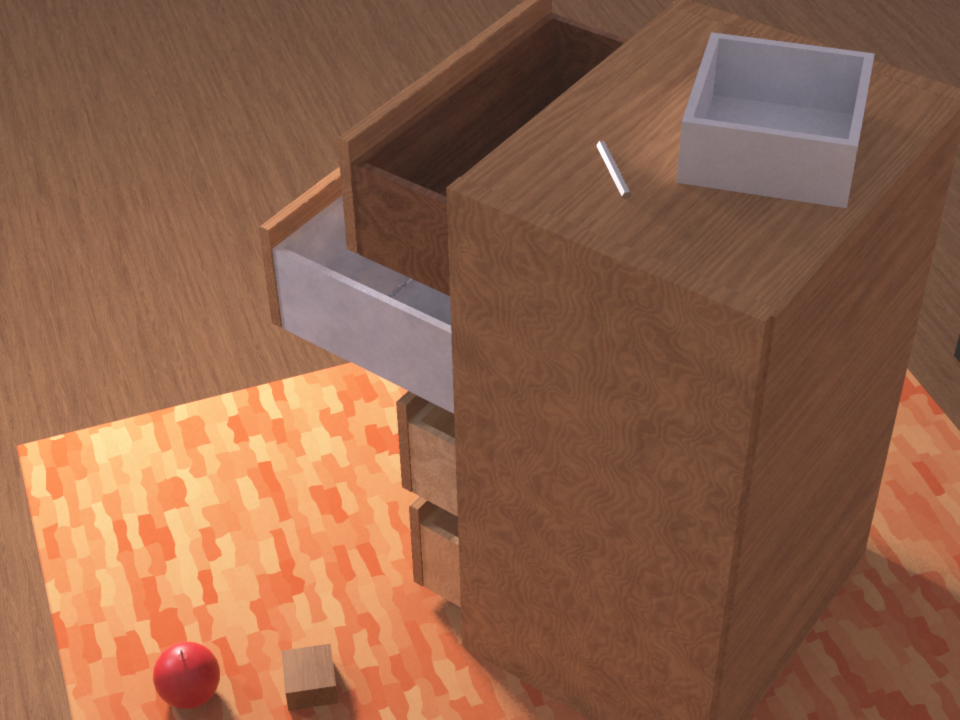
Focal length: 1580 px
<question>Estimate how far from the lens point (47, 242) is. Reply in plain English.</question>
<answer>Its depth is about 353cm.</answer>
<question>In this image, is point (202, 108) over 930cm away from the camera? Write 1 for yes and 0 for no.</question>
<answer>0</answer>
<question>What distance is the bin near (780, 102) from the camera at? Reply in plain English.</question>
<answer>133cm or so.</answer>
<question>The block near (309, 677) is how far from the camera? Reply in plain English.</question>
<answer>Approximately 159cm.</answer>
